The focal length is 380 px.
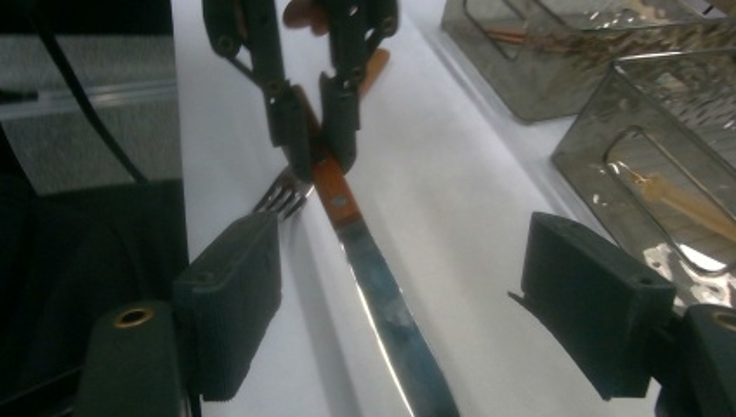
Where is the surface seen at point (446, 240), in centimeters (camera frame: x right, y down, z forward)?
(4.7, 1.8, 22.0)

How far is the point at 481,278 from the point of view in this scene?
0.208 m

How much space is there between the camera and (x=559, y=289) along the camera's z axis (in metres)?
0.087

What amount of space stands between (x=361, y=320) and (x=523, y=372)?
8.2 centimetres

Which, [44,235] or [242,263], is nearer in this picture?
[242,263]

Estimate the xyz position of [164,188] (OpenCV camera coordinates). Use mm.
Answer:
(-186, -20, 344)

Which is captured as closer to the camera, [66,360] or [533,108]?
[66,360]

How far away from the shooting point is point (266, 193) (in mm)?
221

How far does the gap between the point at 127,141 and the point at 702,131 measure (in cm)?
120.0

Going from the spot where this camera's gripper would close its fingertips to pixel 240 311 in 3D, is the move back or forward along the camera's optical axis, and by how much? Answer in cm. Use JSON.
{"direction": "back", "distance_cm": 3.9}

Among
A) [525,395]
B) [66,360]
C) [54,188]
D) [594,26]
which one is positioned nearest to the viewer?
[525,395]

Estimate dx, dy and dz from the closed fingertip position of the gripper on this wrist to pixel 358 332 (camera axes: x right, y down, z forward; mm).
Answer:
(-13, 51, 70)

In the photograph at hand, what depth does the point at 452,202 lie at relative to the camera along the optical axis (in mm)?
237

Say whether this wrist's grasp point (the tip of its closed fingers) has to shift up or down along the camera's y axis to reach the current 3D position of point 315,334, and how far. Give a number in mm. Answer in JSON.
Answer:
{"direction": "down", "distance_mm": 51}

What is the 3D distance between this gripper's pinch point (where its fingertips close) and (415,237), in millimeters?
108

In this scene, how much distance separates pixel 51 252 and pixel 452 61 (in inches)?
12.86

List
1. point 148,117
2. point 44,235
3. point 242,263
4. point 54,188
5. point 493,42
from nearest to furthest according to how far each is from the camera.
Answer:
point 242,263 → point 44,235 → point 493,42 → point 54,188 → point 148,117

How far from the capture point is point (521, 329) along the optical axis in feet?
0.633

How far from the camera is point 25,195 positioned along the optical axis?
26.3 centimetres

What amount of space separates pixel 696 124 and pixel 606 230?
162mm

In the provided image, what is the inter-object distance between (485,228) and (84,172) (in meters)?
1.110

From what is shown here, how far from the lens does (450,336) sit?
0.186 m

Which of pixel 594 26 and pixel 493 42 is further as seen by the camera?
pixel 594 26

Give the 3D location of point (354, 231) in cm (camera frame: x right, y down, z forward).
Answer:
(-0.5, 0.9, 15.1)

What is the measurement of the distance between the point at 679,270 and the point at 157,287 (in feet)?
1.005

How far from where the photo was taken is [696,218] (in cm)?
18.6

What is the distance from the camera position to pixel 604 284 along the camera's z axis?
0.073m
